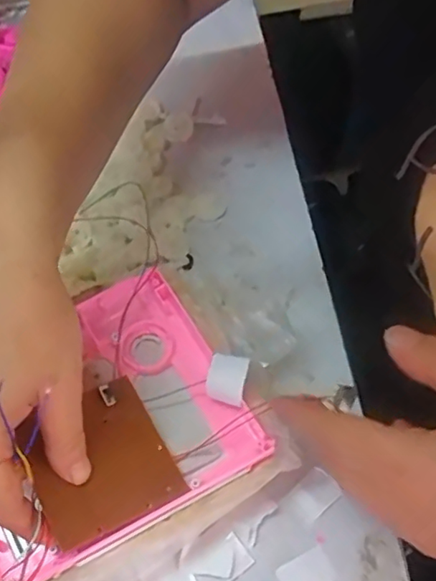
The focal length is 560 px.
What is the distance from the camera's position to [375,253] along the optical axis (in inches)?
16.16

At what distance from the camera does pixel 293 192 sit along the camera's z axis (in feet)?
1.421

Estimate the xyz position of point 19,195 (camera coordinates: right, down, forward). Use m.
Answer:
(-0.086, -0.040, 0.245)

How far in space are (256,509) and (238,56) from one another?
0.369 m

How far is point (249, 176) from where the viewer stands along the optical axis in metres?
0.443

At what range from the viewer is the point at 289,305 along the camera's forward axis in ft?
1.268

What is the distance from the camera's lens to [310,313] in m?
0.382

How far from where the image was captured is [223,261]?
0.406m

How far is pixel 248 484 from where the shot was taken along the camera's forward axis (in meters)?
0.286

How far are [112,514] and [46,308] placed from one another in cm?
11.2

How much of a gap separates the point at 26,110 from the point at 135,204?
15.6 cm

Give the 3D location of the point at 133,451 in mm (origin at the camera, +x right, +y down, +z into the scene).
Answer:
(-45, 86, 287)

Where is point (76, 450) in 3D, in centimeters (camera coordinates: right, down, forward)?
(-7.0, 7.9, 26.1)

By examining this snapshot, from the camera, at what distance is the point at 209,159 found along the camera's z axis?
0.453 m

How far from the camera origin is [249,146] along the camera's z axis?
0.459 m

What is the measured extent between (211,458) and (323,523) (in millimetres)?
75

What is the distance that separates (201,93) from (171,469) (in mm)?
317
